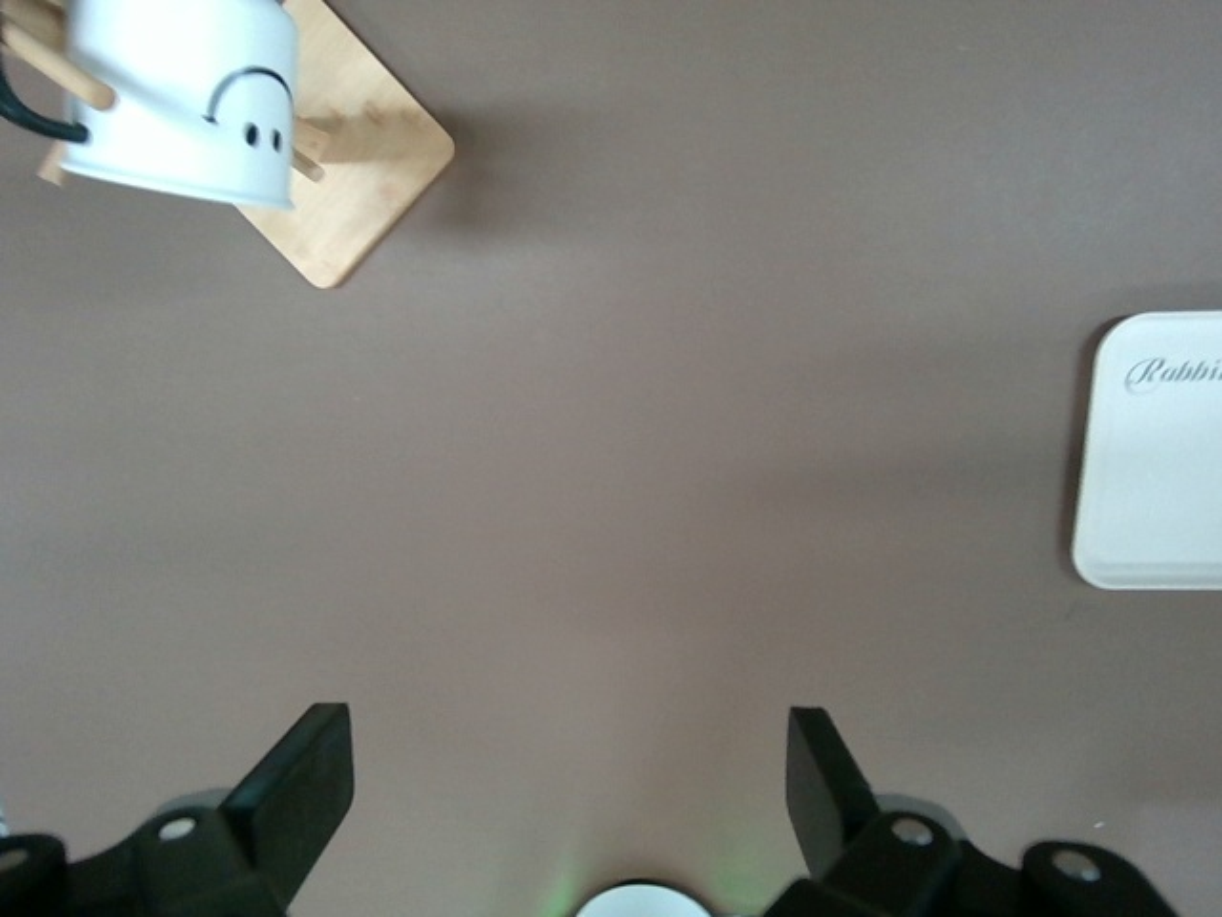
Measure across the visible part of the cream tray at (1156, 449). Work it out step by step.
Real size ≈ 22.1 cm
Edge pixels: (1145, 314), (1145, 589)
Apparent size = 589 − 314 = 275 px
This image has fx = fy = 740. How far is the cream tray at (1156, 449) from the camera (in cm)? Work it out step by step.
Distance = focal length × real size / apparent size = 740 × 22.1 / 275 = 59.5 cm
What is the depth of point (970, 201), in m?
0.548
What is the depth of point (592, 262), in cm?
58.1
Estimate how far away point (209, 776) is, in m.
0.721
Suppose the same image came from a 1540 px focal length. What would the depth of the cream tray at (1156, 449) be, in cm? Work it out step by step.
Distance = focal length × real size / apparent size = 1540 × 22.1 / 275 = 123.8 cm
